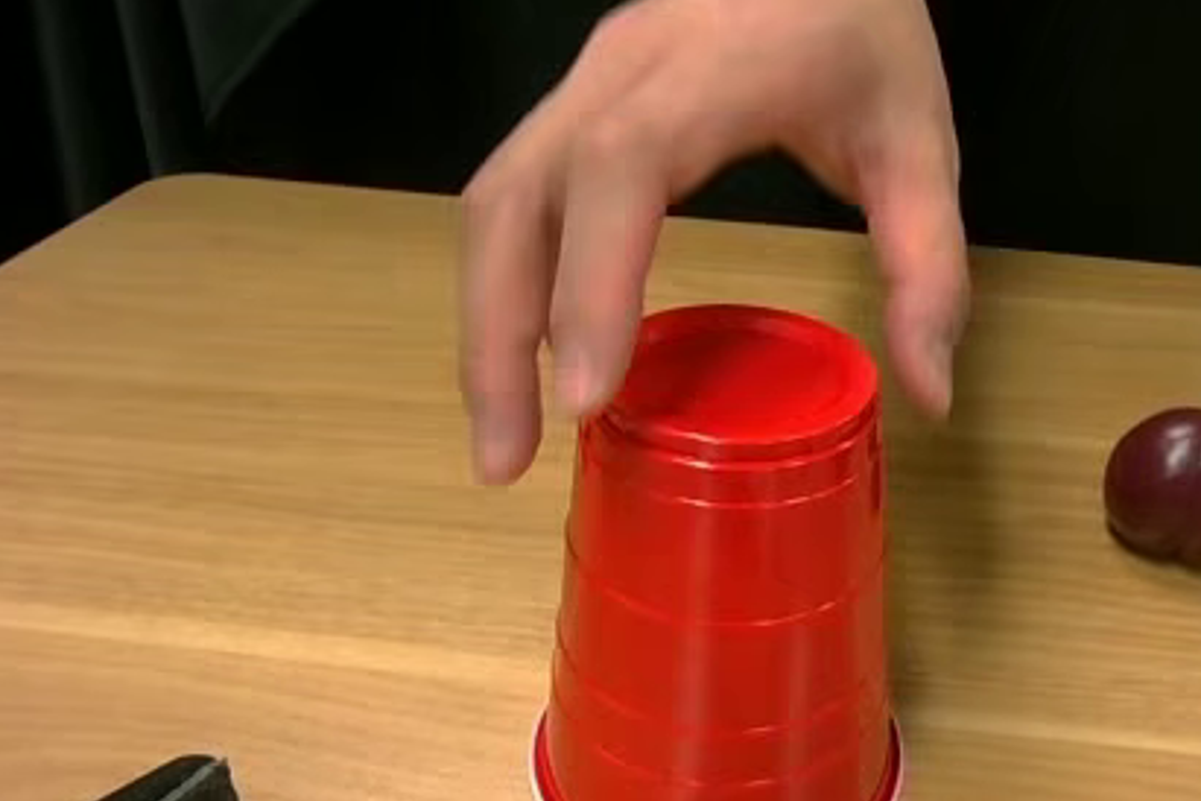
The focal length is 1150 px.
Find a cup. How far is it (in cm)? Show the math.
Pixel: (717, 752)
Edge pixels: (562, 603), (881, 603)
Apparent size = 881 − 562 = 319 px
True size ≈ 7.0 cm
Distance from the camera = focal length × true size ÷ apparent size = 1150 × 7.0 ÷ 319 = 25.2 cm
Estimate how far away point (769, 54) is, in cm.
23.4
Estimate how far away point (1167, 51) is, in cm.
59.8
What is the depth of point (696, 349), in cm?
25.2
